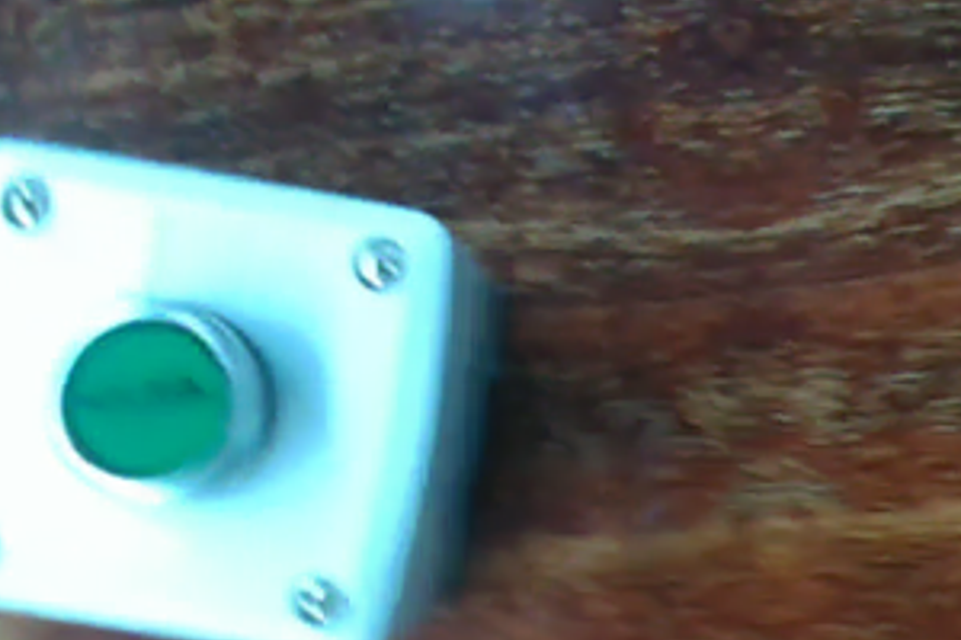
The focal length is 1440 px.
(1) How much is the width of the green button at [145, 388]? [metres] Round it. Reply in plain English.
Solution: Measured across, the green button at [145, 388] comes to 0.02 metres.
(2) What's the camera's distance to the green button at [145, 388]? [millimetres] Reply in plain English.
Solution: From the viewpoint of this photo, the green button at [145, 388] is 203 millimetres away.
